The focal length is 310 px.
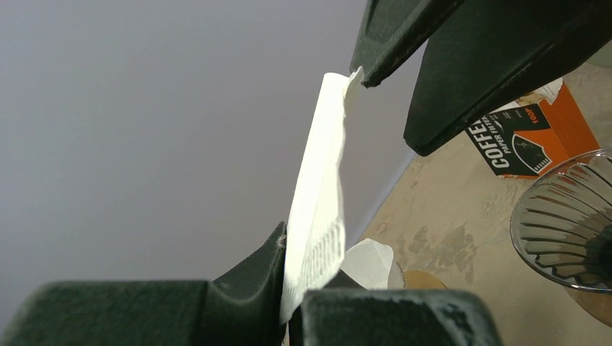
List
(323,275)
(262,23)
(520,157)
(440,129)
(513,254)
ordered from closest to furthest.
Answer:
(323,275) < (440,129) < (513,254) < (520,157) < (262,23)

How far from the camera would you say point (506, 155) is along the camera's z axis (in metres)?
0.493

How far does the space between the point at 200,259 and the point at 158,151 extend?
249 millimetres

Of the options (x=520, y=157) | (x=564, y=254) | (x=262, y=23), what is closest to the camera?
(x=564, y=254)

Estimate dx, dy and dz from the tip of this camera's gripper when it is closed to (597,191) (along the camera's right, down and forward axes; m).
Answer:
(0.219, -0.014, 0.078)

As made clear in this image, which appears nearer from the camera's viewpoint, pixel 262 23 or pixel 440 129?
pixel 440 129

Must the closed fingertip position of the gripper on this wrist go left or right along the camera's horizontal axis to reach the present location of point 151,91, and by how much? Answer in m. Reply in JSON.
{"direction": "left", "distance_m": 0.292}

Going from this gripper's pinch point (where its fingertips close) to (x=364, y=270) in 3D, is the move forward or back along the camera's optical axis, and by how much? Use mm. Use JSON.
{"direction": "forward", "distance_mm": 171}

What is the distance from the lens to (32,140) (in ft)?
1.662

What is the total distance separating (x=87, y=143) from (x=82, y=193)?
91 millimetres

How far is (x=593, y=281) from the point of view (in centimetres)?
18.1

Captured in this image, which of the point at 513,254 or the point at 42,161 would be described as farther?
the point at 42,161

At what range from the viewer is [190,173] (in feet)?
2.110

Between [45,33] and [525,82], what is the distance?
26.01 inches

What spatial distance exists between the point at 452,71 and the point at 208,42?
602mm

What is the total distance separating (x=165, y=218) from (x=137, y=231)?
0.056 m

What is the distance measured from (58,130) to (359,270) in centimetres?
54.9

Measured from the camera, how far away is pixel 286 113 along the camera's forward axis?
0.727 meters

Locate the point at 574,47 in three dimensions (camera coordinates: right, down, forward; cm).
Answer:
(9.0, -4.4, 10.5)

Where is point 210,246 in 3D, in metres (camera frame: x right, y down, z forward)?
(-0.222, 0.155, 0.686)

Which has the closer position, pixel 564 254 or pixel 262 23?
pixel 564 254

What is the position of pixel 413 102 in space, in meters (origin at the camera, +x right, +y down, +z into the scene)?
(0.041, -0.029, 0.124)

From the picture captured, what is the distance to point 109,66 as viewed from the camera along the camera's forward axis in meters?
0.542

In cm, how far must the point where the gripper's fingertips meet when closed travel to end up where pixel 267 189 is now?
58.4

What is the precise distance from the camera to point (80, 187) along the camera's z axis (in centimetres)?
55.3

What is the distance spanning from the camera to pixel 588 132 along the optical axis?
41.5 cm

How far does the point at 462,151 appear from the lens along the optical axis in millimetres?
676
